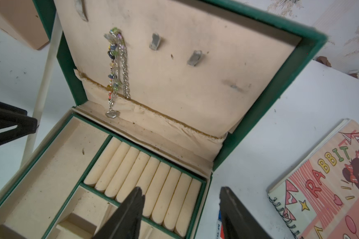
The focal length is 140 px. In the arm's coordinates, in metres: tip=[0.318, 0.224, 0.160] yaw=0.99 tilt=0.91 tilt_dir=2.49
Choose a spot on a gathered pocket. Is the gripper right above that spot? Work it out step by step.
Gathered pocket: at (173, 121)
Where the gripper would land: (173, 190)
Error right in the picture ≈ -0.004 m
Error up in the picture ≈ 0.076 m
Picture right, in the arm's axes = (cos(yaw), sin(yaw)) = (cos(0.99), sin(0.99)) = (0.549, 0.836)
Picture up, in the arm's axes = (-sin(yaw), cos(yaw)) = (-0.836, 0.549)
Move = error right × picture right + error up × picture up = -0.004 × (0.549, 0.836) + 0.076 × (-0.836, 0.549) = (-0.066, 0.038) m
New position = tip + move = (0.318, 0.224) + (-0.066, 0.038) = (0.252, 0.262) m
Length of the move = √((-0.066)² + 0.038²) = 0.076 m
Lined up (within 0.02 m)? 0.076 ≥ 0.02, so no
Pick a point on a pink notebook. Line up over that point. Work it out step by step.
Pink notebook: at (326, 185)
Where the gripper would land: (173, 190)
Error right in the picture ≈ 0.281 m
Error up in the picture ≈ 0.007 m
Picture right, in the arm's axes = (cos(yaw), sin(yaw)) = (cos(0.99), sin(0.99)) = (0.549, 0.836)
Picture up, in the arm's axes = (-sin(yaw), cos(yaw)) = (-0.836, 0.549)
Move = error right × picture right + error up × picture up = 0.281 × (0.549, 0.836) + 0.007 × (-0.836, 0.549) = (0.148, 0.239) m
New position = tip + move = (0.318, 0.224) + (0.148, 0.239) = (0.466, 0.463) m
Length of the move = √(0.148² + 0.239²) = 0.281 m
Lined up before moving (within 0.02 m)? 0.281 ≥ 0.02, so no
